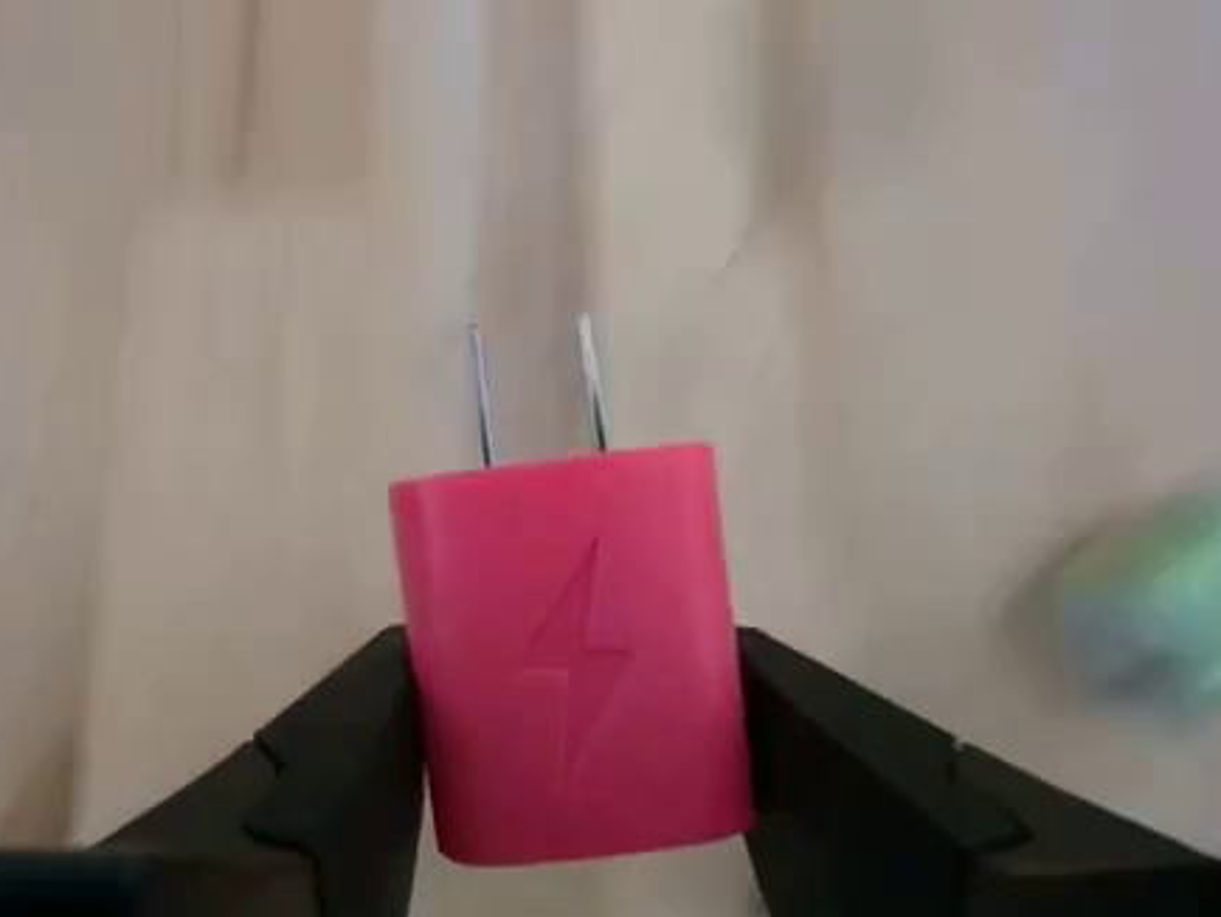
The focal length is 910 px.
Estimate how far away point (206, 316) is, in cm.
17.8
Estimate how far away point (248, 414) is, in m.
0.174
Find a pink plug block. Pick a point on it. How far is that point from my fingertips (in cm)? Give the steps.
Where the fingertips would meet: pixel (571, 659), depth ~ 10.9 cm
Pink plug block: pixel (564, 569), depth ~ 8.5 cm
Forward = object depth - fingertip depth = 8.5 - 10.9 = -2.4 cm
Right of the fingertips ~ -0.3 cm
Down from the fingertips ~ -1.2 cm
Distance = sqrt(forward**2 + right**2 + down**2) = sqrt((-2.4)**2 + (-0.3)**2 + (-1.2)**2) = 2.7 cm
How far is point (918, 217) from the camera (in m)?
0.186
